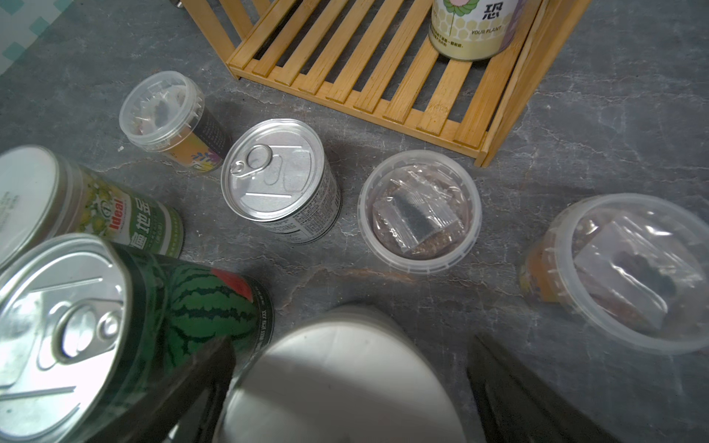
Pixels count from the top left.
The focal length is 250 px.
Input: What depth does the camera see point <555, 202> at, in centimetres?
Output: 19.2
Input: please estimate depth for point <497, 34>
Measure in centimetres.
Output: 20.0
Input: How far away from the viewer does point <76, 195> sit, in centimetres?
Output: 15.8
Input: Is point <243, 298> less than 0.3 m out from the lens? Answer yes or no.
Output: Yes
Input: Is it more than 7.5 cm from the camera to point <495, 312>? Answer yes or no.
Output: Yes
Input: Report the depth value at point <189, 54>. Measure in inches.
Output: 13.1
